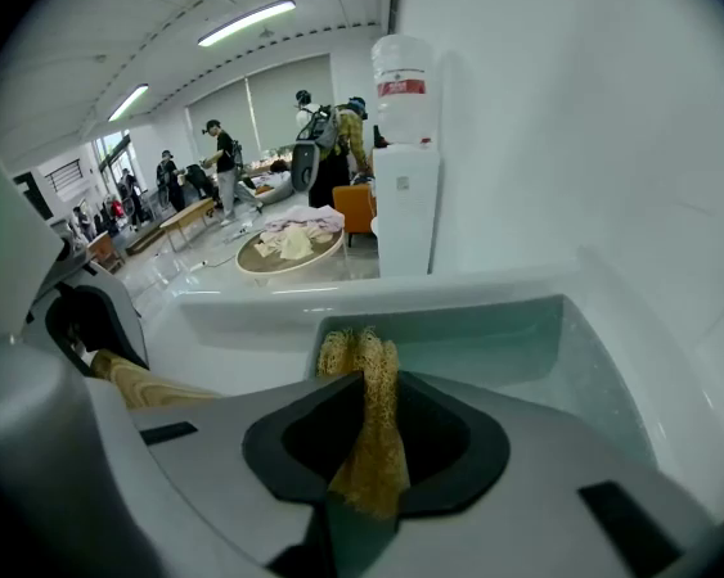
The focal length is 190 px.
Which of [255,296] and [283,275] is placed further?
[283,275]

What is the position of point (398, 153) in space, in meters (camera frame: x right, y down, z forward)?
(0.140, -0.558, 0.685)

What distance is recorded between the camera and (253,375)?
151 millimetres

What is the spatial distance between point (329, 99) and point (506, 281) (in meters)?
4.080

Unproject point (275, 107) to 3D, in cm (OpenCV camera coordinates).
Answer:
(-175.4, -345.6, 273.9)

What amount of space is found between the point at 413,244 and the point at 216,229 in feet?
10.455

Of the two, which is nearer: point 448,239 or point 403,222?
point 448,239

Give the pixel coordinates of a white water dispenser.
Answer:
[404,194]

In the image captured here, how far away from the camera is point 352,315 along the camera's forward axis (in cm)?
14.1

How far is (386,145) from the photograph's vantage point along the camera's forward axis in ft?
2.431

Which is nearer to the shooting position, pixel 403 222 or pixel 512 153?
pixel 512 153

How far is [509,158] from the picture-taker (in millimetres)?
291

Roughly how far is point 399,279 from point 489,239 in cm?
41.2

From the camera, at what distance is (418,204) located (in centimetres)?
82.1

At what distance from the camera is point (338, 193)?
141.2 centimetres

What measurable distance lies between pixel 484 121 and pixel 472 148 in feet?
0.324

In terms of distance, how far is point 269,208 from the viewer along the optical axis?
113.40 inches

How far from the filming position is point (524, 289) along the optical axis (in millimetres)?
148
